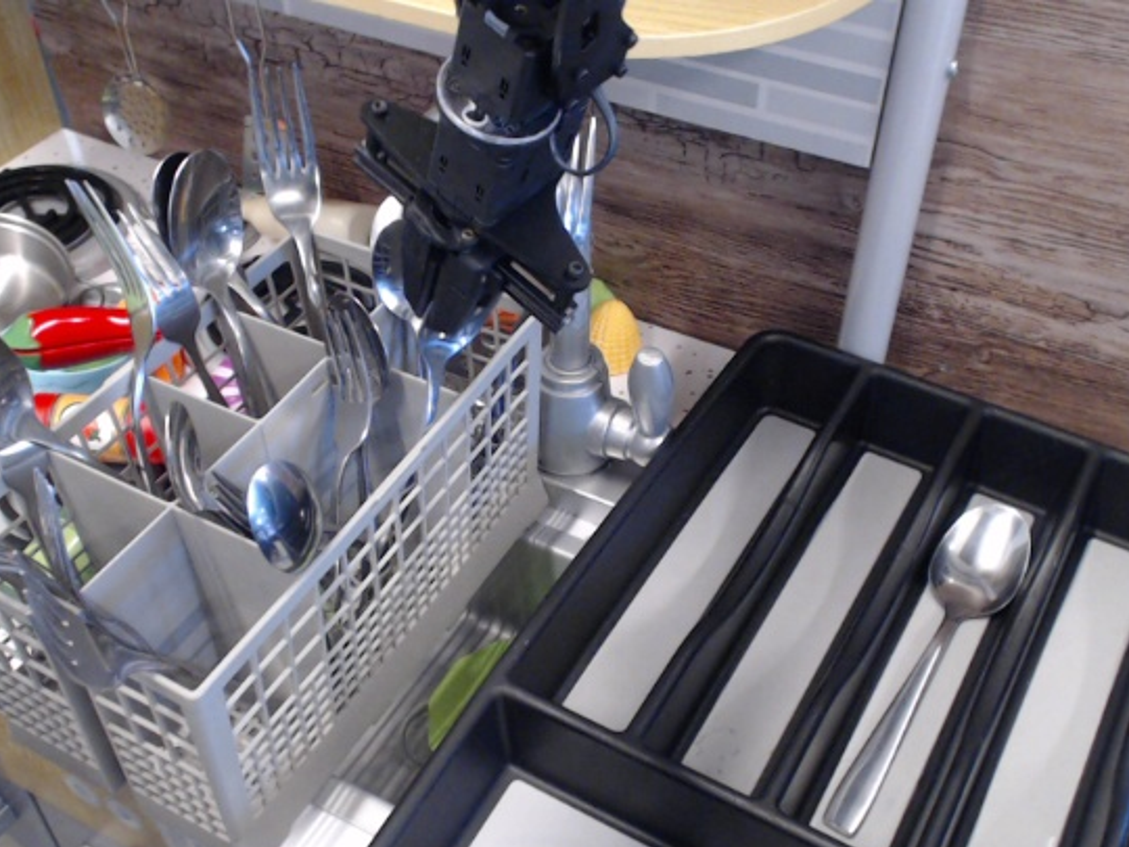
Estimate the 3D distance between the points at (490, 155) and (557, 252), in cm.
4.3
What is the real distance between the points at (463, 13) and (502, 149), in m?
0.043
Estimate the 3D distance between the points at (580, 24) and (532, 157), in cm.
6.6
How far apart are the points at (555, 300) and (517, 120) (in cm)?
7.2
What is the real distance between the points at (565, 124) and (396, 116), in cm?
6.5
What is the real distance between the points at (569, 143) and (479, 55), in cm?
6.4
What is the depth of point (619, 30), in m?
0.383
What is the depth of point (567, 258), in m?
0.433
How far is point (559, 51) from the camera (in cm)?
36.3
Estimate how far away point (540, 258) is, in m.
0.430
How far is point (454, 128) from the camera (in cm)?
39.5
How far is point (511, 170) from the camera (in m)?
0.413
